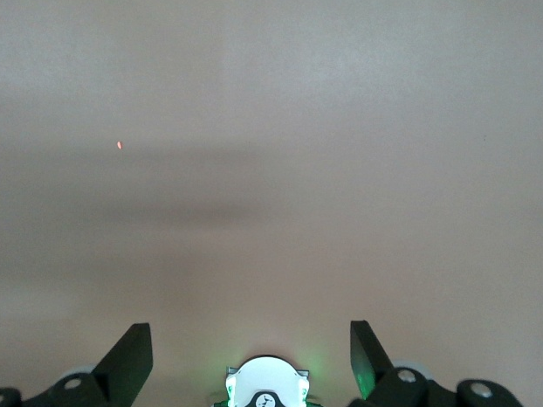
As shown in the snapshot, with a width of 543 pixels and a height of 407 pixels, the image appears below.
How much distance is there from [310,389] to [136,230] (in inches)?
20.97

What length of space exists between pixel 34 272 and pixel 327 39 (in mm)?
751

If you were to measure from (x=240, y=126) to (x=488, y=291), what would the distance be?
1.984ft

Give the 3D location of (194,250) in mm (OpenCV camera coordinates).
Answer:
(-157, 95, 689)

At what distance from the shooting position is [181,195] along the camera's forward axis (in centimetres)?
65.7

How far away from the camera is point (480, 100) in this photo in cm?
58.7

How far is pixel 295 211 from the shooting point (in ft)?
2.159

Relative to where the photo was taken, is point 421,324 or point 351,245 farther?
point 421,324

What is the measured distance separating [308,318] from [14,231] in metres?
0.638

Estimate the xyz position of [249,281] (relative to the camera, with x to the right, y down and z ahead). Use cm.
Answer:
(-4.6, 16.3, 70.5)

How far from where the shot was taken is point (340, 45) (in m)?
0.571

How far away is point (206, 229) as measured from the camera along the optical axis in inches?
26.58

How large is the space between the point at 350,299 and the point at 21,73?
759 mm

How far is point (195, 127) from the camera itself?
0.619 m

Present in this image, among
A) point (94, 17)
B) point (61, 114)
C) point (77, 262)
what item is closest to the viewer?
point (94, 17)

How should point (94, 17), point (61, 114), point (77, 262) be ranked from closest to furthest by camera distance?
point (94, 17) < point (61, 114) < point (77, 262)

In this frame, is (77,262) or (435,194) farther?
(77,262)

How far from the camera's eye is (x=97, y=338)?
761 millimetres

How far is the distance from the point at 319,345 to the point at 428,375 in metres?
0.261

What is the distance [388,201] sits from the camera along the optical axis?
0.645m

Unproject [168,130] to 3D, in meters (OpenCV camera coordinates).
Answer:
(-0.191, -0.134, 0.622)

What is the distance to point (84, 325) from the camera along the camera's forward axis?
752 millimetres

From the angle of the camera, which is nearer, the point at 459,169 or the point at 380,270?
the point at 459,169
